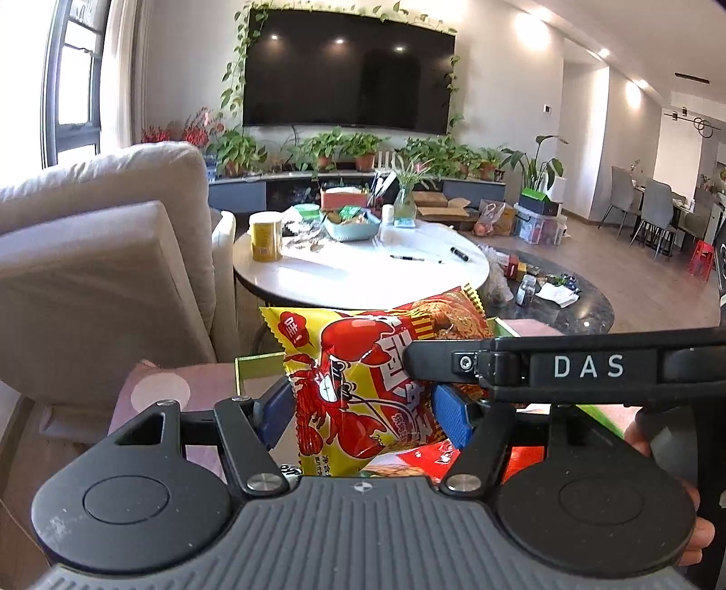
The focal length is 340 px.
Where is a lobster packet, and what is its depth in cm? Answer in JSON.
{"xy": [359, 408], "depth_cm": 13.6}
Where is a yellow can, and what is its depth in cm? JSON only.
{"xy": [266, 226], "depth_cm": 82.0}
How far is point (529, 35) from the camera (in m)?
2.179
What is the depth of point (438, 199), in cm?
239.2
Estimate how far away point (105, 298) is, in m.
0.336
